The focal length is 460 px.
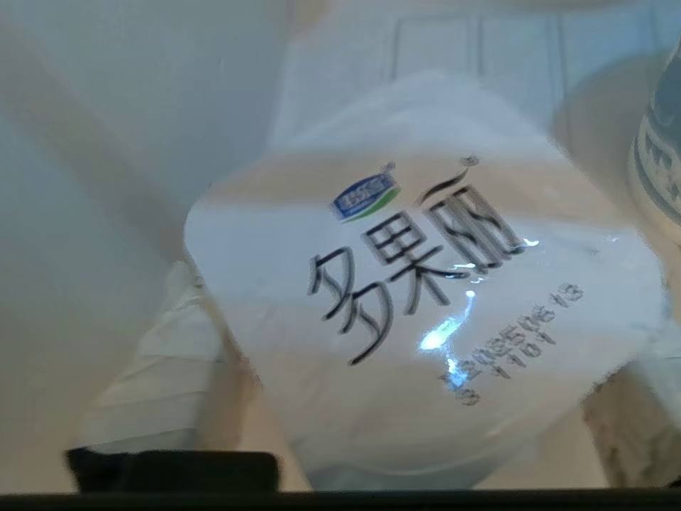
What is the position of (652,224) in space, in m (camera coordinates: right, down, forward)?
(0.093, -0.009, 0.132)

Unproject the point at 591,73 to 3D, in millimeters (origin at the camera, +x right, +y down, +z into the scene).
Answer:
(86, -62, 152)

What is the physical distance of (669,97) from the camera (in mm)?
103

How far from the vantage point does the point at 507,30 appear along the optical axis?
0.548 feet

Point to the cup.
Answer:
(407, 255)

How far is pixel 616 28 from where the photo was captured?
155 millimetres

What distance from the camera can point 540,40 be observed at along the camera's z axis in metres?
0.162

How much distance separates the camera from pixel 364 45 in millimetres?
183

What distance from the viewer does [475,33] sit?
0.170 meters

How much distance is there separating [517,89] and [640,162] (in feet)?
0.173

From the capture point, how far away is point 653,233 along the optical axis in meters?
0.133

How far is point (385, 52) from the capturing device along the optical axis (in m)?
0.180
